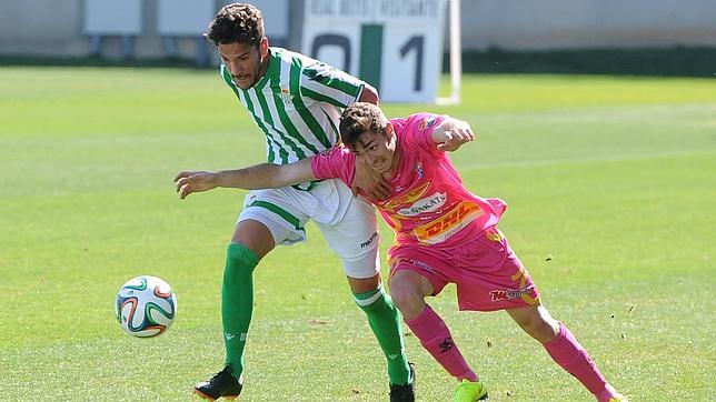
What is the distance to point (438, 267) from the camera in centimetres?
1221

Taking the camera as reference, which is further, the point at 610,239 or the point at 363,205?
the point at 610,239

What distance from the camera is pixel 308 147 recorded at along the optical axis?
13578mm

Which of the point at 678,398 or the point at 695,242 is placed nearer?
the point at 678,398

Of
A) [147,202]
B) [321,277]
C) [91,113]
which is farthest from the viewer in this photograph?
[91,113]

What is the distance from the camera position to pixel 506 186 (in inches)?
1178

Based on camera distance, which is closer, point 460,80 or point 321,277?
point 321,277

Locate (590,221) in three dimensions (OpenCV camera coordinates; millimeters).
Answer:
(2096, 185, 24906)

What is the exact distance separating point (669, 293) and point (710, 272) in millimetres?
1744

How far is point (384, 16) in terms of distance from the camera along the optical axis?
5125 centimetres

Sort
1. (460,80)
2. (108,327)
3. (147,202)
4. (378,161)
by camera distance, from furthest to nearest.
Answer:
(460,80), (147,202), (108,327), (378,161)

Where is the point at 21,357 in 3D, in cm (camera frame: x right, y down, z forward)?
(-177, 82, 1453)

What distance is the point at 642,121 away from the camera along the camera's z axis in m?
46.1

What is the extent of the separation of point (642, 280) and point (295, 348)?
16.0 ft

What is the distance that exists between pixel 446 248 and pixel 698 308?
5.45 m

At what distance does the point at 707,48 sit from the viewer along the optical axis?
79437 mm

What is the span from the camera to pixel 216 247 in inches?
871

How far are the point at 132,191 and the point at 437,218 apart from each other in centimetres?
1655

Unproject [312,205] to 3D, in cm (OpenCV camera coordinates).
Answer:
(-22, 2, 1342)

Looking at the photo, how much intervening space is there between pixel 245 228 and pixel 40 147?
78.2 feet

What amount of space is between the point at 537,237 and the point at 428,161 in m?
11.1

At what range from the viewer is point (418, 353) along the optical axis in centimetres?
1509

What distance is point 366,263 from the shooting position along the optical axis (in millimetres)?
13336
